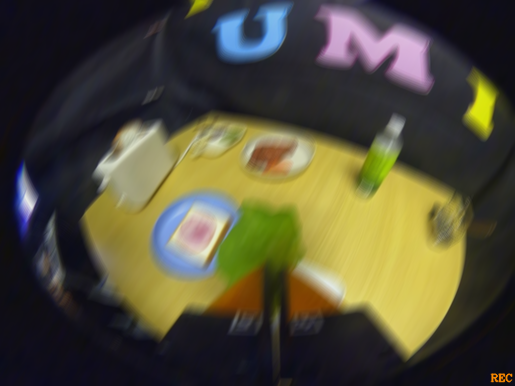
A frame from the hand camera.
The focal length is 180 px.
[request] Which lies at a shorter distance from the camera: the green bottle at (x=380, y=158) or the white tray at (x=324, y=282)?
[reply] the white tray
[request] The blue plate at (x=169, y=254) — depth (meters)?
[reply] 0.30 m
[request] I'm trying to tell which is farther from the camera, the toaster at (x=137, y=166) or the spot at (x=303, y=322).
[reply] the toaster at (x=137, y=166)
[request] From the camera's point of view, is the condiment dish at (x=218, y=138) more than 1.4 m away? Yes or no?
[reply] no
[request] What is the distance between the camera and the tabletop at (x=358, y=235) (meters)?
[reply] 0.30 m
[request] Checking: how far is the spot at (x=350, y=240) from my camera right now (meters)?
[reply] 0.29 m
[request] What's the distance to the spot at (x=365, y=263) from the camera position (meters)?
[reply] 0.25 m
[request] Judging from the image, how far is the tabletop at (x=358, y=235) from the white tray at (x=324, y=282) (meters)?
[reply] 0.13 m
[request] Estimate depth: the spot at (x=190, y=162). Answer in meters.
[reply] 0.53 m
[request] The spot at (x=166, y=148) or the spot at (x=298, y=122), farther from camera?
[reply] the spot at (x=298, y=122)
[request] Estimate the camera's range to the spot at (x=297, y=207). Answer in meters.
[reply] 0.37 m
